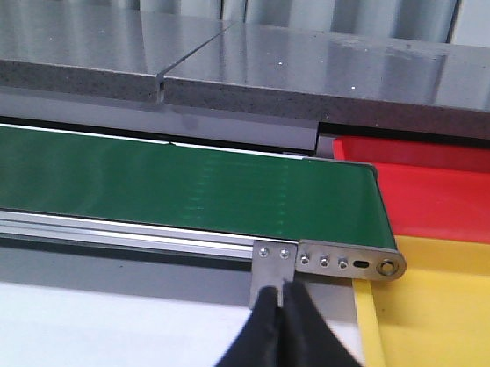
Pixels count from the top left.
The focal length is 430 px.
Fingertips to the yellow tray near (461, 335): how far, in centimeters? 27.8 cm
